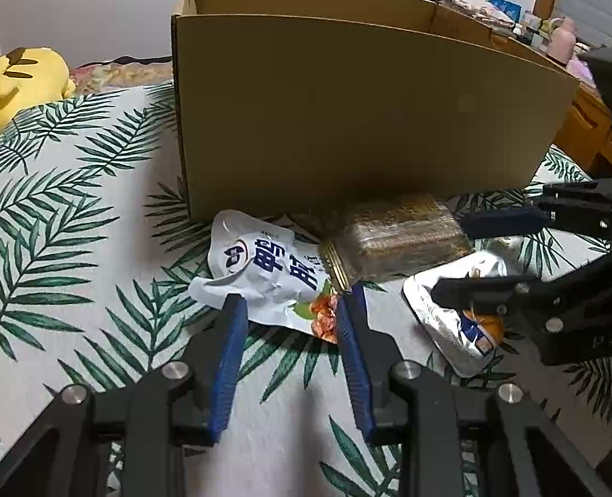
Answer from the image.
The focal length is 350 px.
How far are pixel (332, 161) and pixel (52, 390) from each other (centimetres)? 19.3
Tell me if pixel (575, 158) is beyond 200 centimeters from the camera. No.
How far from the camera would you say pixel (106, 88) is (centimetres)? 84.6
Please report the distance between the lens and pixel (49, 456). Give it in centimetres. 4.9
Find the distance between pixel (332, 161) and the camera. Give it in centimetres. 19.3
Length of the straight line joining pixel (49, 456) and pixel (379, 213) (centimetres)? 19.4
